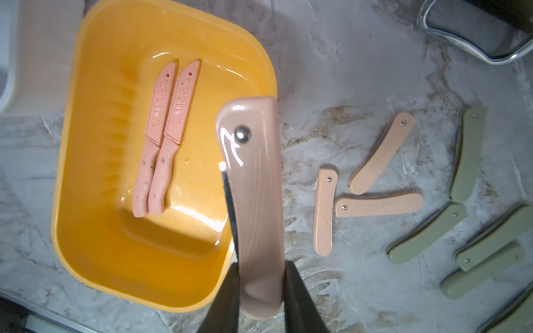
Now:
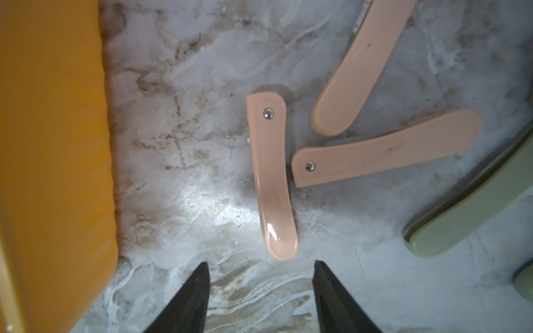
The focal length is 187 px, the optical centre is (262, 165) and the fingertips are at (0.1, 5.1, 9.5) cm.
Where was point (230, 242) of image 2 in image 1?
[291, 242]
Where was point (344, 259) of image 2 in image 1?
[353, 261]
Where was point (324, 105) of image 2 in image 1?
[355, 181]
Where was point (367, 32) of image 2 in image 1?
[378, 154]
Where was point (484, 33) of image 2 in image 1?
[426, 161]
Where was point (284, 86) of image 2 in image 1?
[337, 166]
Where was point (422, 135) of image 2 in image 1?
[398, 201]
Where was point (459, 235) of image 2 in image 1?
[413, 254]
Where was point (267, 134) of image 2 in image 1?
[326, 188]
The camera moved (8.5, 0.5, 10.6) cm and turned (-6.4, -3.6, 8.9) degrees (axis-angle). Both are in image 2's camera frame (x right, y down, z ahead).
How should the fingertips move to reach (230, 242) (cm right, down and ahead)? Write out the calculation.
In image 1: (291, 242)
Lens distortion: small
Without the rotation = (291, 242) rotated by (6.4, 3.6, -8.9) degrees = (312, 213)
Parallax in x = 312 - 230 = 82 px
Pixels from centre = 312 - 262 = 50 px
Depth = (focal length * move right - pixels from centre * move ahead) / parallax = (187 * 8.5 - 50 * 10.6) / 82 = (1589.5 - 530) / 82 = 1059.5 / 82 = 12.9 cm
Right of the camera ~ -2.2 cm
Down from the camera ~ 5.0 cm
From the fingertips = (right, down, depth) - fingertips = (-2.2, 5.0, 12.9) - (0.1, 5.1, 9.5) = (-2.3, -0.1, 3.4) cm
Would closing now pinch that exact spot? no
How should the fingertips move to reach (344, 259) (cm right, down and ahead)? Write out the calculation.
In image 1: (353, 261)
Lens distortion: small, but non-square pixels can throw off triangulation
Depth ~ 13.3 cm
Right of the camera ~ 5.8 cm
Down from the camera ~ 6.2 cm
From the fingertips = (right, down, depth) - fingertips = (5.8, 6.2, 13.3) - (0.1, 5.1, 9.5) = (5.7, 1.1, 3.8) cm
Would closing now pinch that exact spot? no
